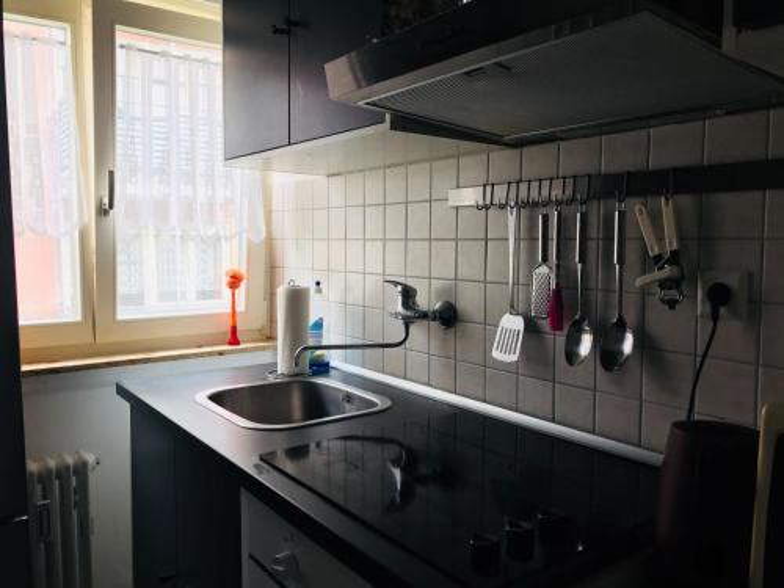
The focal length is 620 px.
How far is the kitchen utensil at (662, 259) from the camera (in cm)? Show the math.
Endpoints: (664, 195), (669, 309)
True size ≈ 20.0 cm
Size in pixels = √((669 − 664)² + (309 − 195)²) = 114 px
Depth = focal length × true size / size in pixels = 620 × 20.0 / 114 = 108.8 cm
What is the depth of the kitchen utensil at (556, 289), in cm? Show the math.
Endpoints: (555, 206), (555, 332)
True size ≈ 25.8 cm
Size in pixels = 332 − 206 = 126 px
Depth = focal length × true size / size in pixels = 620 × 25.8 / 126 = 127.0 cm
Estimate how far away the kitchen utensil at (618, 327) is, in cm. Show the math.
Endpoints: (624, 200), (604, 370)
True size ≈ 32.7 cm
Size in pixels = √((624 − 604)² + (370 − 200)²) = 171 px
Depth = focal length × true size / size in pixels = 620 × 32.7 / 171 = 118.6 cm
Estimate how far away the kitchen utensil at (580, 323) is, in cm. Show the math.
Endpoints: (584, 206), (569, 365)
True size ≈ 32.1 cm
Size in pixels = √((584 − 569)² + (365 − 206)²) = 160 px
Depth = focal length × true size / size in pixels = 620 × 32.1 / 160 = 124.4 cm
